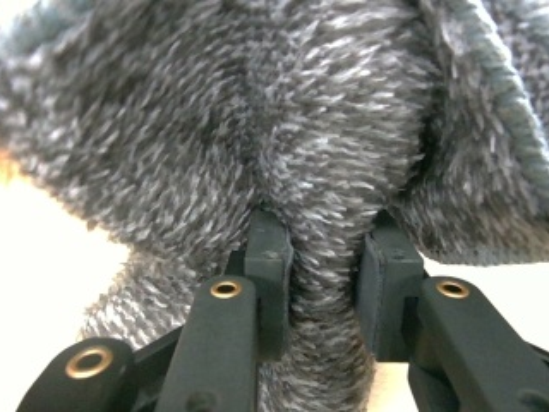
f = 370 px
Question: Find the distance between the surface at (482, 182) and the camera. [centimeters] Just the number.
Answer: 7.6

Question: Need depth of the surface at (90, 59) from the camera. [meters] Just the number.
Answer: 0.065

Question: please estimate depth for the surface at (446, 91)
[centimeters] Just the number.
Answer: 7.4

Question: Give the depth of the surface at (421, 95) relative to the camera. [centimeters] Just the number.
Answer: 7.5

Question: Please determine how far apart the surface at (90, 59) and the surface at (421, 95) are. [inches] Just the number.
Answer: 2.5

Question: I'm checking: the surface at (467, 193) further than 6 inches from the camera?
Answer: No.

